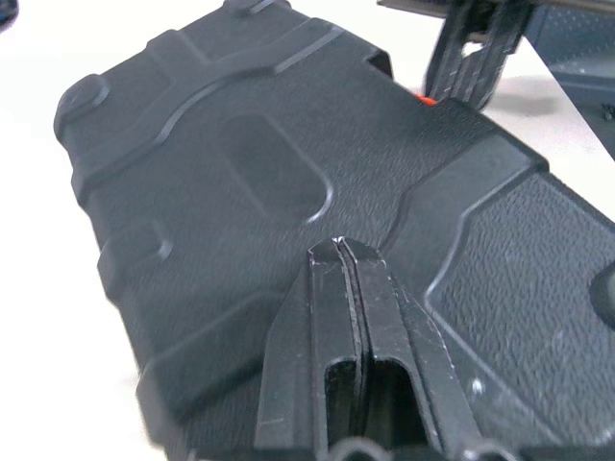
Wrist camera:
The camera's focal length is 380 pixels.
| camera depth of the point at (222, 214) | 12.1 cm |
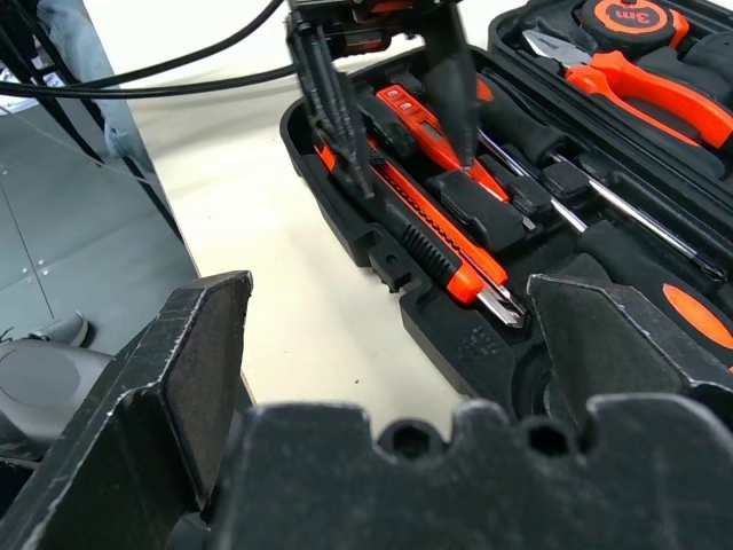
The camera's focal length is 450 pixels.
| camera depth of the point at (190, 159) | 27.2 cm |
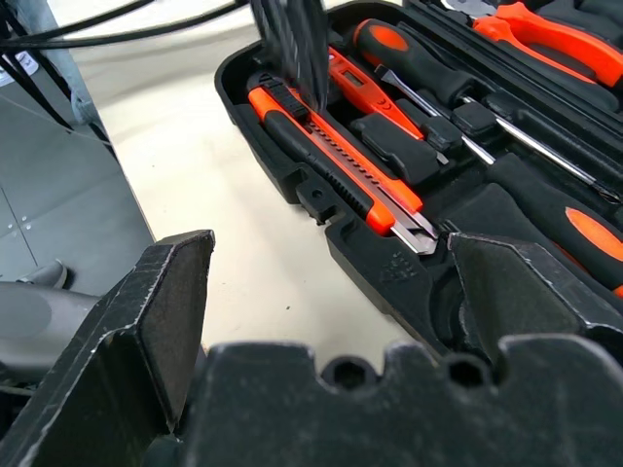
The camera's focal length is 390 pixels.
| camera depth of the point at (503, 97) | 21.3 cm |
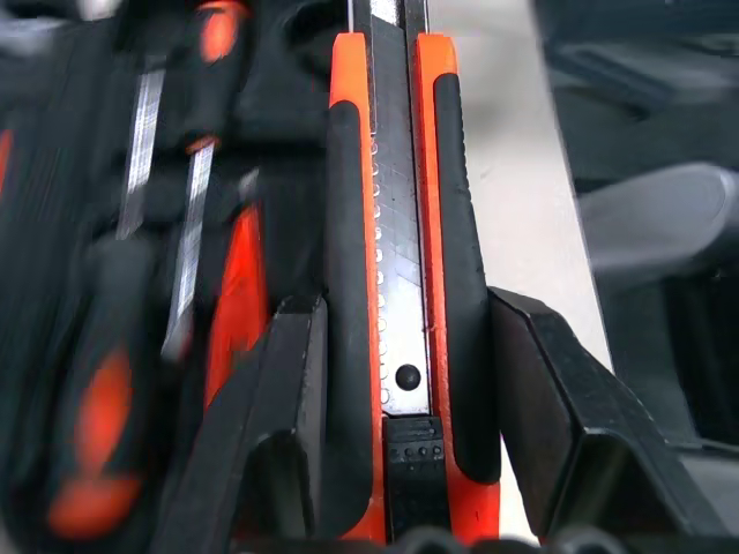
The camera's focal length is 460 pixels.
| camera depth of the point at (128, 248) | 16.0 cm |
